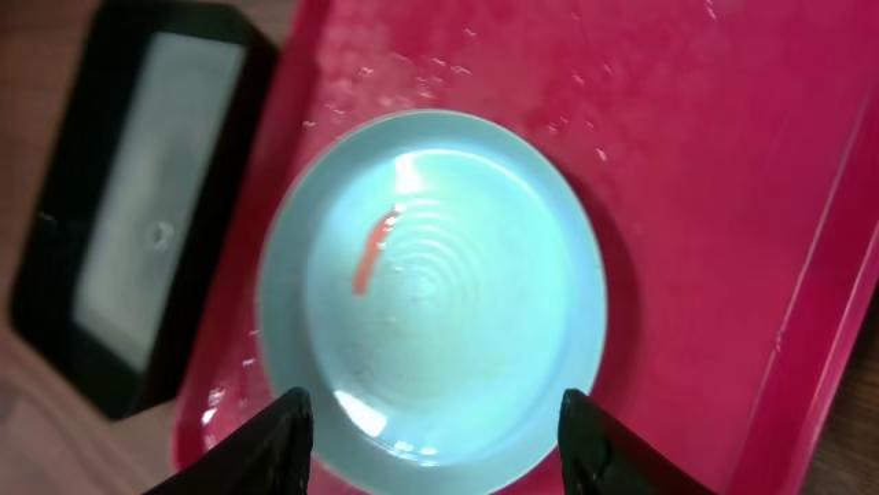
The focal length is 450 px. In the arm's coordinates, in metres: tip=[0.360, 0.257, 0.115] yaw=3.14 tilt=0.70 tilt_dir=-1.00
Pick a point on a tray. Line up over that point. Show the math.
Tray: at (694, 103)
Spot straight below the gripper: (543, 357)
Gap right in the picture ≈ 0.066 m
Gap up in the picture ≈ 0.106 m
Picture right, in the arm's axes = (cos(yaw), sin(yaw)) = (cos(3.14), sin(3.14)) = (-1.000, 0.002)
Picture up, in the arm's axes = (-sin(yaw), cos(yaw)) = (-0.002, -1.000)
Move = gap right · picture right + gap up · picture up = 0.066 · (-1.000, 0.002) + 0.106 · (-0.002, -1.000) = (-0.066, -0.106) m
Goal = tip + move = (0.360, 0.257) + (-0.066, -0.106) = (0.294, 0.151) m
Distance to move = √((-0.066)² + (-0.106)²) = 0.125 m
Lined up before the move (within 0.02 m)? 0.125 ≥ 0.02, so no
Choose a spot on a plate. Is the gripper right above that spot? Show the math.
Plate: at (431, 290)
Spot straight below the gripper: (543, 357)
Gap right in the picture ≈ -0.056 m
Gap up in the picture ≈ 0.030 m
Picture right, in the arm's axes = (cos(yaw), sin(yaw)) = (cos(3.14), sin(3.14)) = (-1.000, 0.002)
Picture up, in the arm's axes = (-sin(yaw), cos(yaw)) = (-0.002, -1.000)
Move = gap right · picture right + gap up · picture up = -0.056 · (-1.000, 0.002) + 0.030 · (-0.002, -1.000) = (0.056, -0.030) m
Goal = tip + move = (0.360, 0.257) + (0.056, -0.030) = (0.416, 0.227) m
Distance to move = √(0.056² + (-0.030)²) = 0.064 m
Lined up (within 0.02 m)? 0.064 ≥ 0.02, so no
